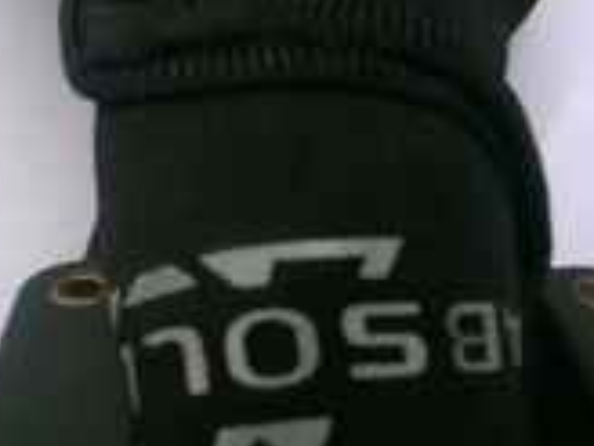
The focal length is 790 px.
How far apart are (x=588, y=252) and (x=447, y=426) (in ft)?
0.311

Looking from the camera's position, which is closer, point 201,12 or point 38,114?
point 201,12

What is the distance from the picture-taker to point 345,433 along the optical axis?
64 mm

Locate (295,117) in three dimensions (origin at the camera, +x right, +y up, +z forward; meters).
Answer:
(0.000, 0.009, 0.069)

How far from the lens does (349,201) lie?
67 millimetres

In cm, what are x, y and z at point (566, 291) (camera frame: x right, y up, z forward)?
(2.9, -0.7, 8.7)

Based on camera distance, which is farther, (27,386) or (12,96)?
(12,96)

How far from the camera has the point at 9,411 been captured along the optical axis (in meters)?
0.065

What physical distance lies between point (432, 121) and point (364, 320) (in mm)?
20

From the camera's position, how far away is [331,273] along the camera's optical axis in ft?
0.215

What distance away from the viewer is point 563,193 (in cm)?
15.2

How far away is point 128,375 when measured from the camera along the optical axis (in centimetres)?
6.9

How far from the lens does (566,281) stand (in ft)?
0.291

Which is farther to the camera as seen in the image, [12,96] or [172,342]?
[12,96]

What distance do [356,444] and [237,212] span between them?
2.1 centimetres

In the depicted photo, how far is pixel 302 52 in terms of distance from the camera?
7.0cm

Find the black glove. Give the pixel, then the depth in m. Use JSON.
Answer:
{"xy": [313, 30], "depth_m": 0.071}
